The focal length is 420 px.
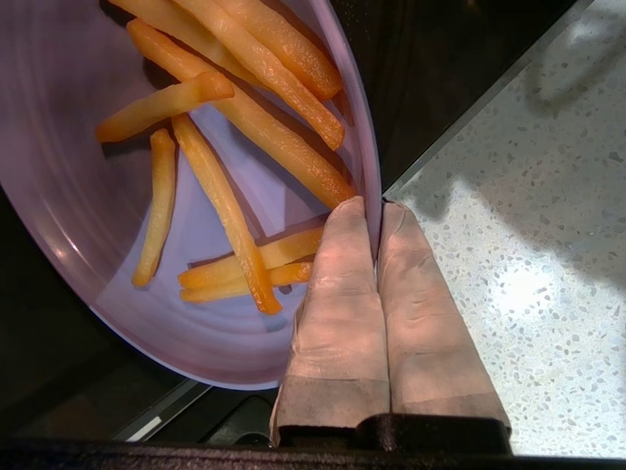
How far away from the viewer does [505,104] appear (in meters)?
0.182

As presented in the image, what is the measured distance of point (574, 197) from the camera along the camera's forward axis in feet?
0.589

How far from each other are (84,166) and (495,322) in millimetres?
225

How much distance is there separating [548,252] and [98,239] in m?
0.220

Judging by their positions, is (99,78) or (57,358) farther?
(57,358)

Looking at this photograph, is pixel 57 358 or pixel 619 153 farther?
pixel 57 358

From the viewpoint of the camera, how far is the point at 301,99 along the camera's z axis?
0.456ft

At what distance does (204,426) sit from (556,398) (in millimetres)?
212

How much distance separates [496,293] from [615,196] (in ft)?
0.239

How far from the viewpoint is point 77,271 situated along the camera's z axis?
211 mm

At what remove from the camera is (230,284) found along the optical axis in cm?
18.9

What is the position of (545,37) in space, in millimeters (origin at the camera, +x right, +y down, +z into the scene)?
(94, -79, 165)

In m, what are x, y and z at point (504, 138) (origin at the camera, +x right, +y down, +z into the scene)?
(0.087, -0.044, 0.187)

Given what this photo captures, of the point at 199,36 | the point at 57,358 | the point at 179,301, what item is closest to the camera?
the point at 199,36

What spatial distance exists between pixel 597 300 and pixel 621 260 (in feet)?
0.075

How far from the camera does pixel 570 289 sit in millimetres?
195

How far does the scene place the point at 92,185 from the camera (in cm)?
21.3

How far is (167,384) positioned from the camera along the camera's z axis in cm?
27.0

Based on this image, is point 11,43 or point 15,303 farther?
point 15,303

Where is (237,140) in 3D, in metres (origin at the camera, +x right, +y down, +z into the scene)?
(-0.032, -0.041, 0.181)

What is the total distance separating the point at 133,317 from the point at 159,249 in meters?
0.037

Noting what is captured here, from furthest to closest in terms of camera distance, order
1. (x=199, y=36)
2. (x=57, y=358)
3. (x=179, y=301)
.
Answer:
(x=57, y=358) → (x=179, y=301) → (x=199, y=36)

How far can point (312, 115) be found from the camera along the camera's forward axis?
5.48 inches
